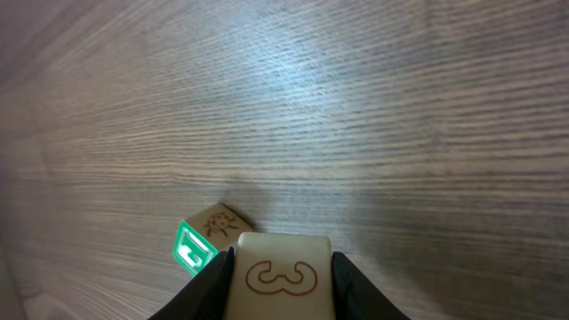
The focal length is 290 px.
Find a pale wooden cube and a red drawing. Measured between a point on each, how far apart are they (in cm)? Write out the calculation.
Pale wooden cube: pixel (281, 281), depth ≈ 8.2 cm
Red drawing: pixel (261, 283), depth ≈ 8.2 cm
Offset in the image plane ≈ 0.6 cm
Depth offset = 8.2 − 8.2 = 0.0 cm
Straight-line distance = √(offset in the image plane² + depth offset²) = √(0.6² + 0.0²) = 0.6 cm
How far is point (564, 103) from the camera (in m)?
0.093
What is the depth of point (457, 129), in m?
0.109
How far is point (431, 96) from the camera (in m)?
0.111
